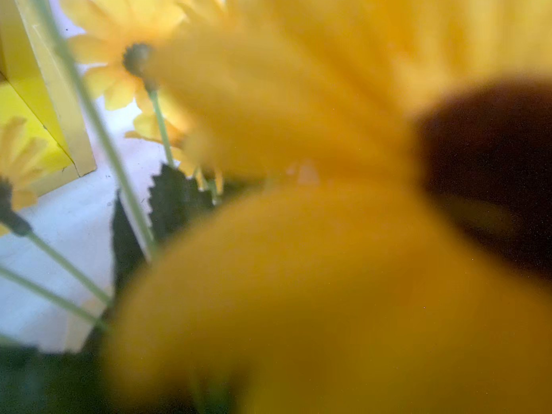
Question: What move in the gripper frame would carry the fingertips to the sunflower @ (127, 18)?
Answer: 5.1 centimetres to the left; 9.1 centimetres up; 6.3 centimetres forward

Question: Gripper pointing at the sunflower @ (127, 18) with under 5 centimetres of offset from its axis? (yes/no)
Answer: no

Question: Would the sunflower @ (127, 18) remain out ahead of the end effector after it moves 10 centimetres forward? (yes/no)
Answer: no

